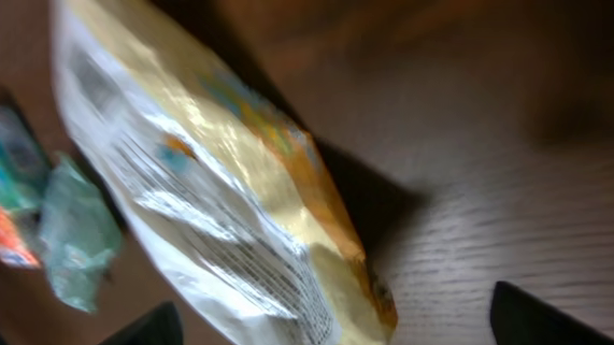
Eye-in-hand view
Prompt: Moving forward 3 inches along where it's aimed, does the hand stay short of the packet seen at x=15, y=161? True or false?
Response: True.

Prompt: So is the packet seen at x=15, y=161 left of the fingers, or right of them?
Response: Horizontally, the packet seen at x=15, y=161 is offset from the gripper to the left.

